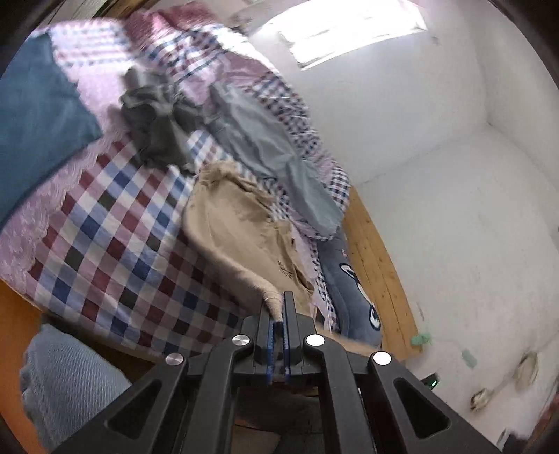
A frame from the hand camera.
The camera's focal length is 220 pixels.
1. Tell me how far into the scene the spot at pixel (276,231) sits, measured from the camera. Round it.
0.74 meters.
2. Depth reading at the spot at pixel (139,224)? Round it.
0.28 meters.
3. Compared with the spot at pixel (330,156), is the spot at pixel (342,280) farther from the camera? (yes/no)
No.
4. nearer the camera? the spot at pixel (253,107) or the spot at pixel (227,94)
The spot at pixel (227,94).
